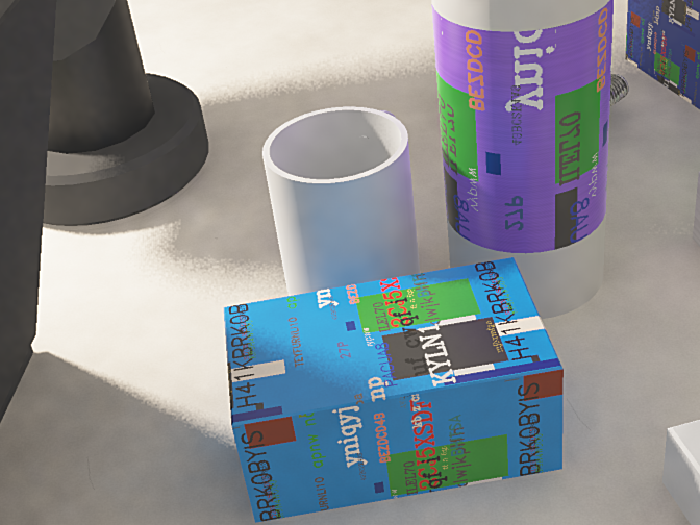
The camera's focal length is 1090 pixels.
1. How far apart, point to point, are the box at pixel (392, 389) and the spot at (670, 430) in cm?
10.6 cm
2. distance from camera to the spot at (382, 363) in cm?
42.6 cm
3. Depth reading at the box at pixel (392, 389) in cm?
41.4 cm
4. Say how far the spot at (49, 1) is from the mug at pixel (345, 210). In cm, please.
15.0 cm
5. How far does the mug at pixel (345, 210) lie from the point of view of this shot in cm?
47.6 cm
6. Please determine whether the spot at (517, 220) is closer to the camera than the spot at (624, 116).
yes
